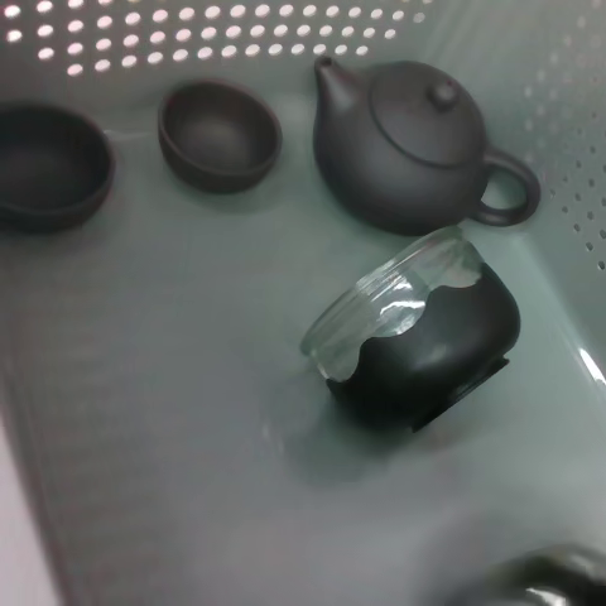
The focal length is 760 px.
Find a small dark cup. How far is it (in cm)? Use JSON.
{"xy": [220, 133], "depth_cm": 31.6}
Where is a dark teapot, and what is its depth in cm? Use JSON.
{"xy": [405, 157], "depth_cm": 30.9}
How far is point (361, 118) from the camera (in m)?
0.31
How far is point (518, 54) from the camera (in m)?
0.34
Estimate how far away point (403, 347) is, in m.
0.24
